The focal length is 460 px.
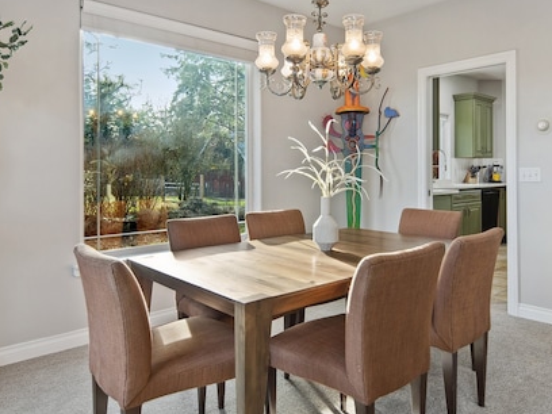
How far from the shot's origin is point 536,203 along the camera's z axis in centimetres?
338

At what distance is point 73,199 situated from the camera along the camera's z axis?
10.4 feet

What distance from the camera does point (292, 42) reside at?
2.24 meters

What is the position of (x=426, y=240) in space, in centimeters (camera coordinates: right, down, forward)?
(88, 19, 259)

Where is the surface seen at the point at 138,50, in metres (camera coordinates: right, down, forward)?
(-1.01, -1.16, 3.48)

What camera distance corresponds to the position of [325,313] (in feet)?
12.1

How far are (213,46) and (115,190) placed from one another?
1.37 m

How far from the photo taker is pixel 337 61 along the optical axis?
7.80 ft

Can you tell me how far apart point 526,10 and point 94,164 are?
11.3 ft

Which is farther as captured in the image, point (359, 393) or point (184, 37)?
point (184, 37)

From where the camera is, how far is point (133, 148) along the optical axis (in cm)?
348

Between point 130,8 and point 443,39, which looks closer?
point 130,8

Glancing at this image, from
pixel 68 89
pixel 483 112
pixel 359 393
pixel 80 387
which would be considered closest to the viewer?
pixel 359 393

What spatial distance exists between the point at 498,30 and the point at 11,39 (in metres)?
3.39

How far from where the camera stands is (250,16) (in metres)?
3.97

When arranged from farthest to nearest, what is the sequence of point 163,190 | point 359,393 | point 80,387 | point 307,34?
point 307,34 > point 163,190 > point 80,387 > point 359,393

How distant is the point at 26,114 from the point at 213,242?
1.41 meters

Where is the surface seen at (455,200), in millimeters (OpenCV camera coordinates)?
(2268, -78, 5554)

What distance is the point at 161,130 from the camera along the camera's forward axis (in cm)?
362

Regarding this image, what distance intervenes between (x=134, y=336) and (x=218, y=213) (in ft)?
8.01

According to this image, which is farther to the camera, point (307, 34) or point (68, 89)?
point (307, 34)

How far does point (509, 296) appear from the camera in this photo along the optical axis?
356 centimetres

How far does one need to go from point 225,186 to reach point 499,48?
2.56 metres
